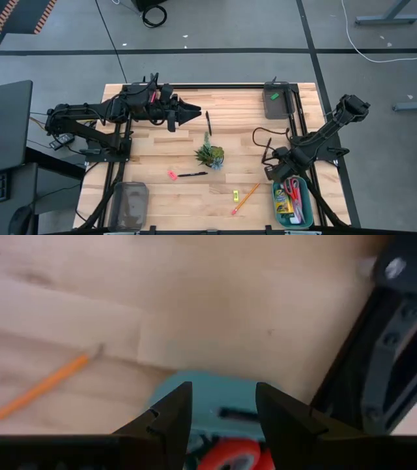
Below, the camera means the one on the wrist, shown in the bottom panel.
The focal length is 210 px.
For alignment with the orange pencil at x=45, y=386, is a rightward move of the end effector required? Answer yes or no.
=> No
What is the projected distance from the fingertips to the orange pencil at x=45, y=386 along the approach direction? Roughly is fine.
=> 7 cm
